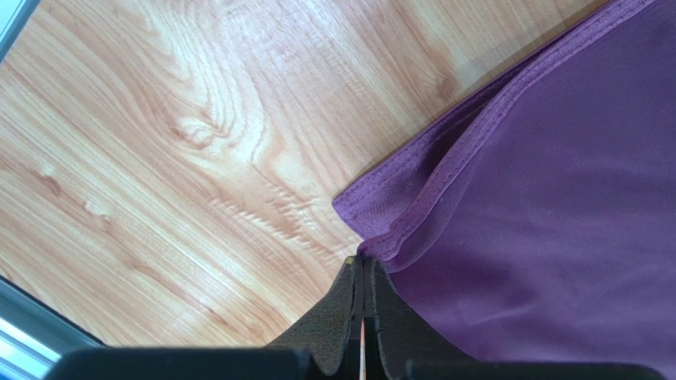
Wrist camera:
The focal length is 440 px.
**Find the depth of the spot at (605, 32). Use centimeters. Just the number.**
13.8

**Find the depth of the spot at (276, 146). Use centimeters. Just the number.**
18.4

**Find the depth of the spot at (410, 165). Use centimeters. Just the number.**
17.4

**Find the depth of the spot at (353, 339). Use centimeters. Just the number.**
8.1

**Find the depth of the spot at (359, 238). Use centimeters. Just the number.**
20.1

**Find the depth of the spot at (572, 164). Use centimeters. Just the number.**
16.2

